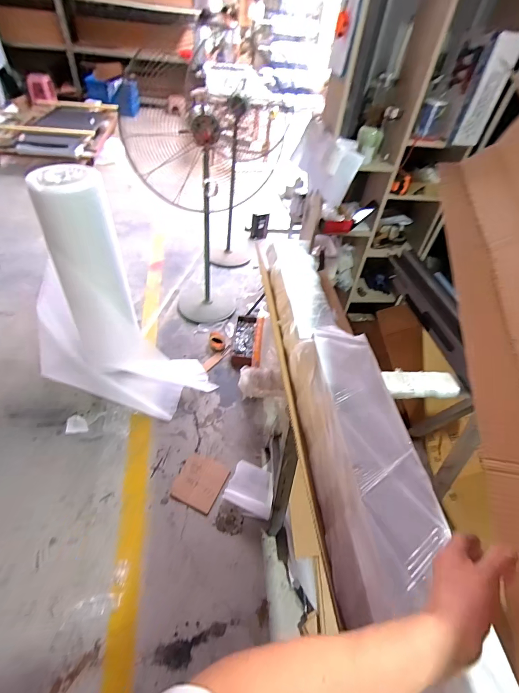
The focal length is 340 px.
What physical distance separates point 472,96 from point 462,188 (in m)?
0.755

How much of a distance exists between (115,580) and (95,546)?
0.156m

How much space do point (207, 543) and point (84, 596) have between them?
480mm

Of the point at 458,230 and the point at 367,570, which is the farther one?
the point at 458,230

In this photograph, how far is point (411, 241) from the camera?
1854mm

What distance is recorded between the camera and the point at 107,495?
5.138ft

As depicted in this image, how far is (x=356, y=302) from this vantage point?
2.085 metres

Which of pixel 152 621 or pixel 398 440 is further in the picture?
pixel 152 621

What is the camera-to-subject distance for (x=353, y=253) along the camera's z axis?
6.272 feet

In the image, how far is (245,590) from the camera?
135.6 centimetres

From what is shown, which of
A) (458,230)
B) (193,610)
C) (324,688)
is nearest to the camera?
(324,688)

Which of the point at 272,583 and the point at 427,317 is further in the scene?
the point at 272,583

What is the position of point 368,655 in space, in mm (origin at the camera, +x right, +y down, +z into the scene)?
(105, 296, 323)

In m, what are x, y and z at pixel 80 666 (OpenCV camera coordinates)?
(-0.605, 1.083, 1.138)

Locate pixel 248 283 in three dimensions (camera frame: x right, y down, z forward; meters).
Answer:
(-0.097, -0.541, 2.899)

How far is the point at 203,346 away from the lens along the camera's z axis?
7.356 ft

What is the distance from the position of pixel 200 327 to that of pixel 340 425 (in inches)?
73.68

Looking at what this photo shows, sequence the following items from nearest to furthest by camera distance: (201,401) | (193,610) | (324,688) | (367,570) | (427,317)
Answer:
(324,688) < (367,570) < (427,317) < (193,610) < (201,401)

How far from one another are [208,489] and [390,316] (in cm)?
122.9

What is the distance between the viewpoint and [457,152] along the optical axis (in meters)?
1.457

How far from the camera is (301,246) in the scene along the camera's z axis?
52.63 inches

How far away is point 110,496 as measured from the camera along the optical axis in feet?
5.095

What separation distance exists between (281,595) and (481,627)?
124.6cm
